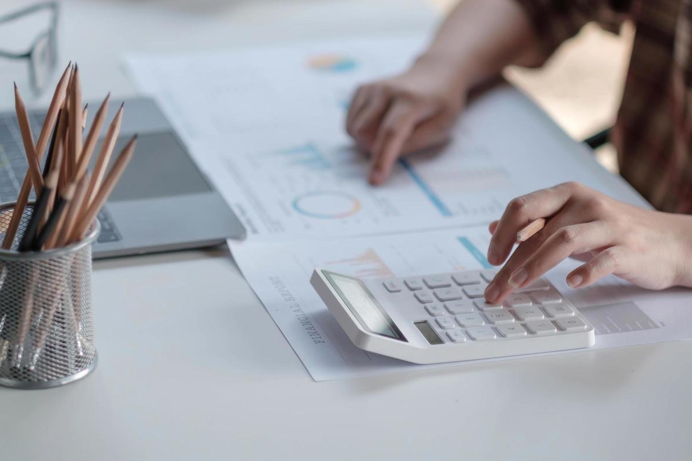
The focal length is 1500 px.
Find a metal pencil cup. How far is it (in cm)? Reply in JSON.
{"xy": [30, 308], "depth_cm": 88.9}
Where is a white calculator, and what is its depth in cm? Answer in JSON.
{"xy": [450, 315], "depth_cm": 99.0}
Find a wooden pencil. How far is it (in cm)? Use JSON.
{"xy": [41, 150], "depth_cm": 93.0}
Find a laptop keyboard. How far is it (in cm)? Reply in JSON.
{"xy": [14, 161], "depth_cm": 113.4}
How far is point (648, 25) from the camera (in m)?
1.459
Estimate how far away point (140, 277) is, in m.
1.043
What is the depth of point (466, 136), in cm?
129.0
